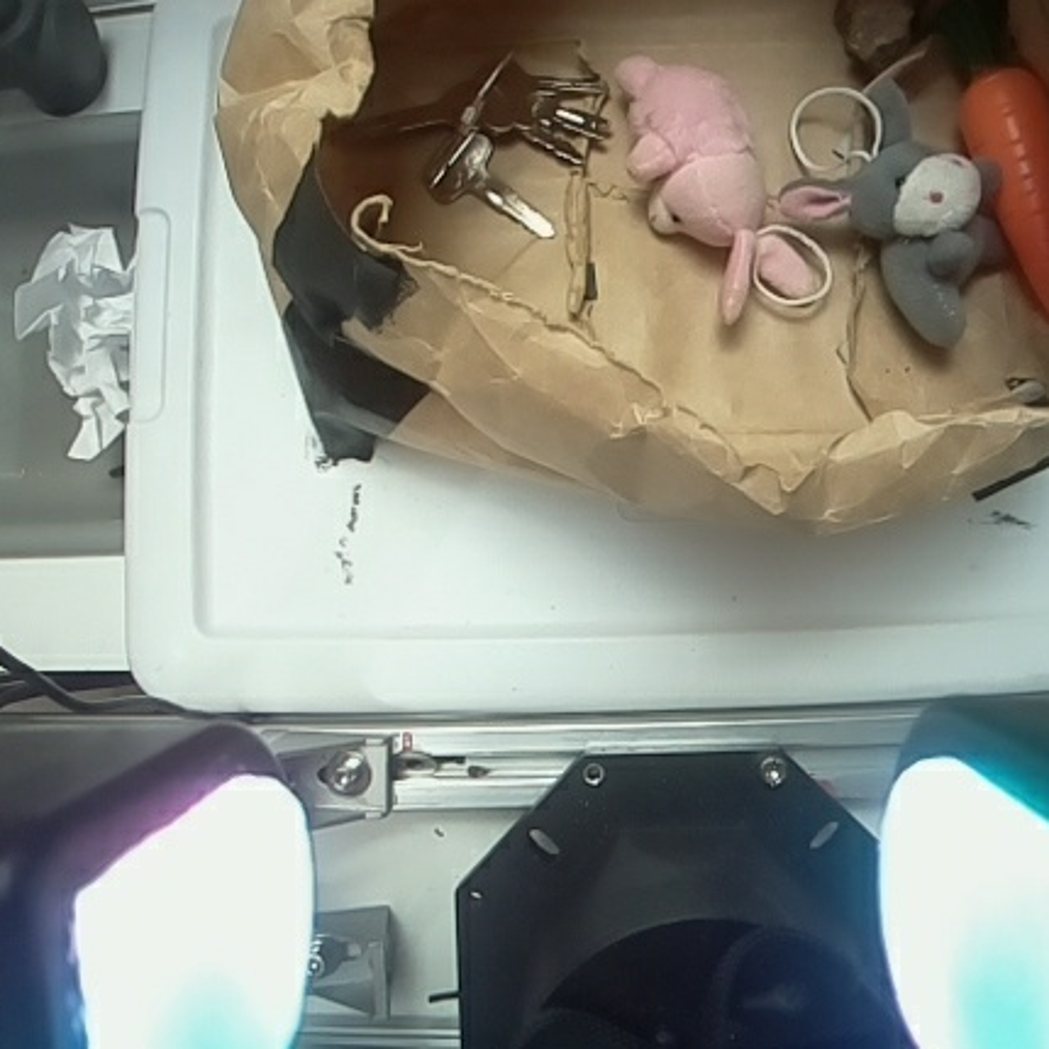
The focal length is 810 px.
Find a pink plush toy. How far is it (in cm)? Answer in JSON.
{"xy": [691, 150], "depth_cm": 27.3}
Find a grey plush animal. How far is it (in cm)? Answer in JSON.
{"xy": [913, 198], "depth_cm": 25.9}
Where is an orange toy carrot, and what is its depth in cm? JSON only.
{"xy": [1011, 123], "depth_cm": 26.7}
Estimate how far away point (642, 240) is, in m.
0.301
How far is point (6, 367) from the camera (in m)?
0.318
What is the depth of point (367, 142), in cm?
30.3
